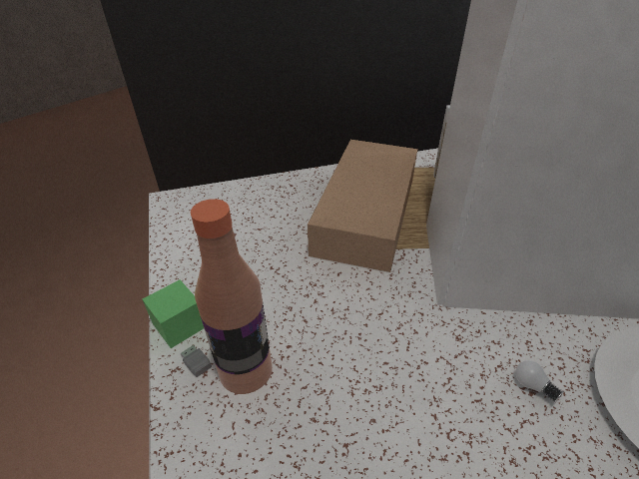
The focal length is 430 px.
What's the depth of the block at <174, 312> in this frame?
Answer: I'd say 499 mm.
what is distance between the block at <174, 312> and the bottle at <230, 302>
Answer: Best guess: 152 mm.
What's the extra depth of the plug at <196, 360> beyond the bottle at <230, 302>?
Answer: Approximately 115 mm.
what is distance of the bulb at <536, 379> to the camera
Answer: I'd say 450 mm.
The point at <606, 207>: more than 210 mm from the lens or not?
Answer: Yes.
